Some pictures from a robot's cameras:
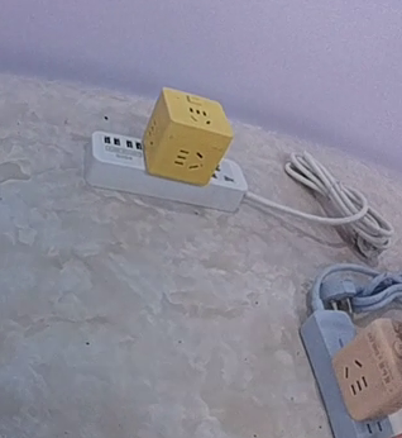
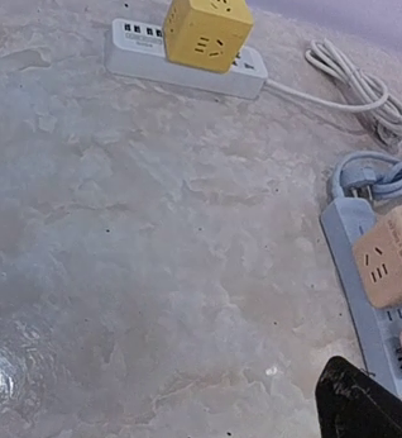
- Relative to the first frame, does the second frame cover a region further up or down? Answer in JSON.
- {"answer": "down"}
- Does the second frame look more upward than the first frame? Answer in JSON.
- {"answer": "no"}
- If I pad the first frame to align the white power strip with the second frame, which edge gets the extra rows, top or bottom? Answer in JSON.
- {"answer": "bottom"}
